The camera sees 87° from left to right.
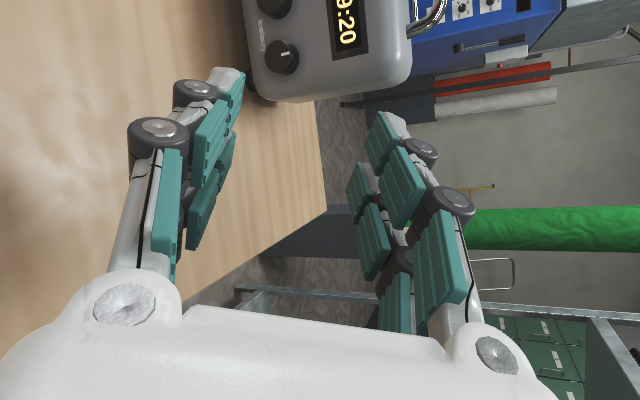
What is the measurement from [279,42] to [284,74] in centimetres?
2.6

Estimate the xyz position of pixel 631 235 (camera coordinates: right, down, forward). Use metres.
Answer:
(0.941, 0.107, 1.017)

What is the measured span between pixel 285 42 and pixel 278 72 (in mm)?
24

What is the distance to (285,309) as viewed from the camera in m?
1.790

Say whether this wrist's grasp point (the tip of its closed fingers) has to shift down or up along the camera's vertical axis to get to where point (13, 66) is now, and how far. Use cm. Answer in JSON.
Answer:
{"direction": "up", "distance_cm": 4.7}

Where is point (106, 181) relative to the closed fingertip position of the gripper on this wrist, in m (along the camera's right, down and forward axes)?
(-0.120, 0.007, 0.056)

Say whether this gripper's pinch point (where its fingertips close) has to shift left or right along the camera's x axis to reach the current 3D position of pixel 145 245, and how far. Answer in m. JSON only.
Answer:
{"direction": "left", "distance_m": 0.024}

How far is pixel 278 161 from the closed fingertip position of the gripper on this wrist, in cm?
24.5

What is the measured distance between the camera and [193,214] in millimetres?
110

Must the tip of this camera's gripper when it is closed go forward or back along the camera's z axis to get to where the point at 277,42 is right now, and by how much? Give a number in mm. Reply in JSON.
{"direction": "forward", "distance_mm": 133}

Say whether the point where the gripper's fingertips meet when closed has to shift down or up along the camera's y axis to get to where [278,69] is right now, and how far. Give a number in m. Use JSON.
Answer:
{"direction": "up", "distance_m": 0.092}

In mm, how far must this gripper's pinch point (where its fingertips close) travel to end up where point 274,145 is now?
241

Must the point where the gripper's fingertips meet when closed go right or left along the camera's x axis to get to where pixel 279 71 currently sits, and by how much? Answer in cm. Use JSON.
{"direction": "left", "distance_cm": 2.6}

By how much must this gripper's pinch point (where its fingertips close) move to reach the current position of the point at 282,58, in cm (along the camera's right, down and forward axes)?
(-2.3, -10.0, 13.5)

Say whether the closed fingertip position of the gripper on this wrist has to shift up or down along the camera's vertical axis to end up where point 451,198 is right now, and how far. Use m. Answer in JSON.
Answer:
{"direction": "down", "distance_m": 0.018}

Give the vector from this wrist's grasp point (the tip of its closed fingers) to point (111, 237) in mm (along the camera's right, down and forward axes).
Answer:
(-118, 41, 57)

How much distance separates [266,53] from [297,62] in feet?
0.089

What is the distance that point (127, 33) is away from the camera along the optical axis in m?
0.220

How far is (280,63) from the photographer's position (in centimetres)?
28.4

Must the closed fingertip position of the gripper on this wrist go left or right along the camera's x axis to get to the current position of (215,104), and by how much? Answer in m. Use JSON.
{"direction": "left", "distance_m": 0.026}
